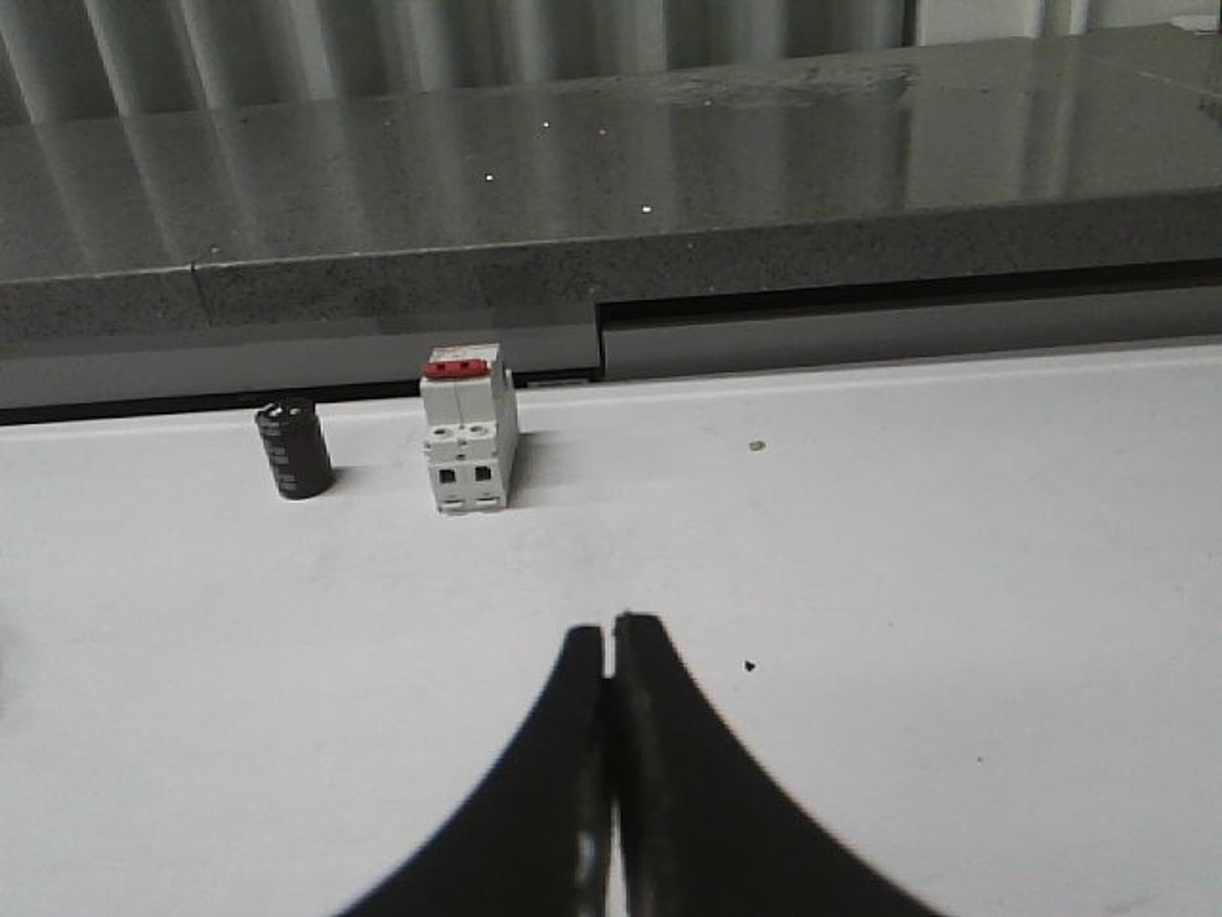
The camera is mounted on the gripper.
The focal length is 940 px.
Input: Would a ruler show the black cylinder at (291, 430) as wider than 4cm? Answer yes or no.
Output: no
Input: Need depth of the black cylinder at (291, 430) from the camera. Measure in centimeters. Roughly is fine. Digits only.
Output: 48
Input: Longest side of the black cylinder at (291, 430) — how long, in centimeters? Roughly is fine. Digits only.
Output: 5
